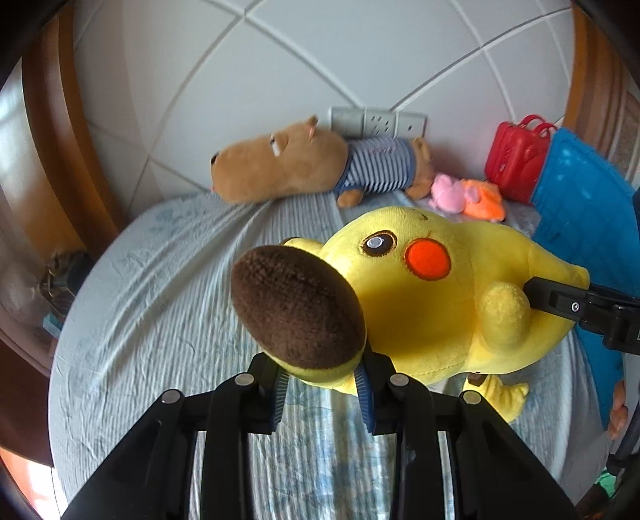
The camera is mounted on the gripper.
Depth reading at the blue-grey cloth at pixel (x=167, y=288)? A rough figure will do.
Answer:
I'd estimate 356 mm.
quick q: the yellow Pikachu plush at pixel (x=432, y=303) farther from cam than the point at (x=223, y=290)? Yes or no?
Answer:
no
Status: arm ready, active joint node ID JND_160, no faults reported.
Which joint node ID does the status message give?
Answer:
JND_160
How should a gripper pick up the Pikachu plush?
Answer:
Grip it gently around its soft body, without pulling on the ears or limbs.
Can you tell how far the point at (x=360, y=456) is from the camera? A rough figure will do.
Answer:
Roughly 213 mm.
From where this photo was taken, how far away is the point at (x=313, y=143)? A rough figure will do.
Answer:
That's 416 mm.
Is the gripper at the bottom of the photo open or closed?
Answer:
The gripper is open, with a gap between its two fingers.
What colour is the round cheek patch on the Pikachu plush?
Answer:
Orange-red
